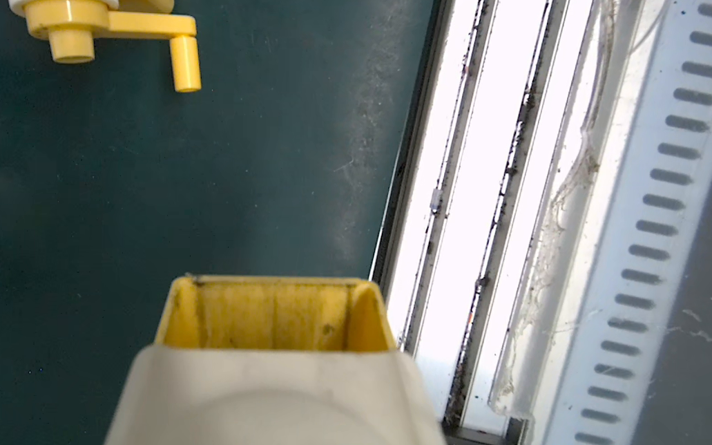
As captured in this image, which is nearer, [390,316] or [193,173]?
[193,173]

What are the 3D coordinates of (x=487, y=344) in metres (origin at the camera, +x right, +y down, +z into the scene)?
(0.060, 0.055, 0.244)

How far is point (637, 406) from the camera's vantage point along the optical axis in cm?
25.2

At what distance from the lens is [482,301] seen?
0.790 ft

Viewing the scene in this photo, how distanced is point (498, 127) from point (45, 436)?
0.274 m

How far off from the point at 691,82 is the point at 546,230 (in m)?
0.083

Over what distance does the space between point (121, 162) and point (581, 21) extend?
8.61 inches

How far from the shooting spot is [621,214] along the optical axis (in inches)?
9.32

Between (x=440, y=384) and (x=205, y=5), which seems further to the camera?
(x=440, y=384)

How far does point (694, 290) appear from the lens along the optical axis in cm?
24.5

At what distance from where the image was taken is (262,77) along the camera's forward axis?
21.2 centimetres

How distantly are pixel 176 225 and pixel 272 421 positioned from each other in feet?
0.576

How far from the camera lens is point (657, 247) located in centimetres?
24.1

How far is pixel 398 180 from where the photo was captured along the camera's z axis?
0.228m

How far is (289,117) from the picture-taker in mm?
217

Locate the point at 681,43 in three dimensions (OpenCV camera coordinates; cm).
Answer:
(13.6, -7.3, 22.7)

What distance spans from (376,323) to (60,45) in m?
0.134

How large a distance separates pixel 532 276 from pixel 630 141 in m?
0.070

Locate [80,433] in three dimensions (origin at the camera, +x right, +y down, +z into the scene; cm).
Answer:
(-14.8, 10.6, 22.9)

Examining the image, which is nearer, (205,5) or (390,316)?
(205,5)

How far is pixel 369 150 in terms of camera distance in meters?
0.224
